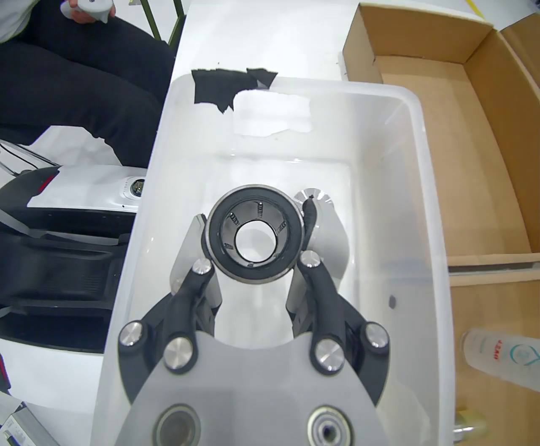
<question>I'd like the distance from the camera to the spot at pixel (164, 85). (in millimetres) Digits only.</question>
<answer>505</answer>
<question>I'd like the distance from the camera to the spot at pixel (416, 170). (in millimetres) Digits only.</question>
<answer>136</answer>
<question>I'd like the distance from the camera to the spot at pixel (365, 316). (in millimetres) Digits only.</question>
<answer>185</answer>
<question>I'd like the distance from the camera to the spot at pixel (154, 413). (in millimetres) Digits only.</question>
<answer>44</answer>
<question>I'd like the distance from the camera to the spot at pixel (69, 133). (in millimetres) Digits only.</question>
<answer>911</answer>
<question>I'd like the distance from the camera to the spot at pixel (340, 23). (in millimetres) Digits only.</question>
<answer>319</answer>
